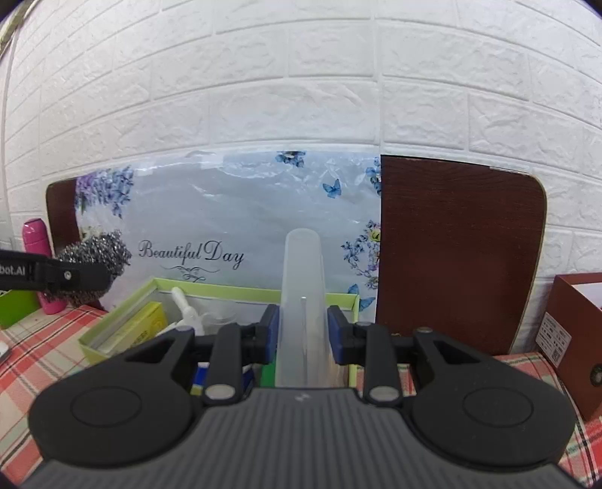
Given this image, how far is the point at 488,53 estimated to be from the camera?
21.0 centimetres

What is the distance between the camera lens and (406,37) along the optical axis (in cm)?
23.0

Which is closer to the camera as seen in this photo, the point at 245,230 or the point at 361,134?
the point at 361,134

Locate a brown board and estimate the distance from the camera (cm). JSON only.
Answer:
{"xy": [452, 245], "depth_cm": 27.0}

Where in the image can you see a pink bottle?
(36,245)

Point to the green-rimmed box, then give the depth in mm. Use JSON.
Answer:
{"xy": [124, 312], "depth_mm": 284}

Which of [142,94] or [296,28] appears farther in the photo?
[142,94]

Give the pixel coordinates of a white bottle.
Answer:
(184, 305)

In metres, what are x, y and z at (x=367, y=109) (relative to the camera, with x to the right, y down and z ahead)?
(0.069, -0.144, 0.268)

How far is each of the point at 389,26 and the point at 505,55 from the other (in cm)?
14.6

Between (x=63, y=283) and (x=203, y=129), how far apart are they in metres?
0.26

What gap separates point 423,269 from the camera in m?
0.28

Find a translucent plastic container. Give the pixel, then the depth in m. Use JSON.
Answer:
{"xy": [303, 286], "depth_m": 0.148}

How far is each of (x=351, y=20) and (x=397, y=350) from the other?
324mm

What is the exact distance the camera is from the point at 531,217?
0.24m

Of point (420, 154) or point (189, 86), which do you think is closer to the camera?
point (420, 154)

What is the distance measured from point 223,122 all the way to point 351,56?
0.17 m

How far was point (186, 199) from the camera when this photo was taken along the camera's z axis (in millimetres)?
316

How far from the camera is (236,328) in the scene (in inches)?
3.54

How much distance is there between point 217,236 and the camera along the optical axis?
32.1 centimetres

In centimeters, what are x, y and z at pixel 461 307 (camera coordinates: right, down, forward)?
(18.9, 7.5, 28.7)

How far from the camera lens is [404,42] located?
232 millimetres

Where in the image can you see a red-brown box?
[576, 331]
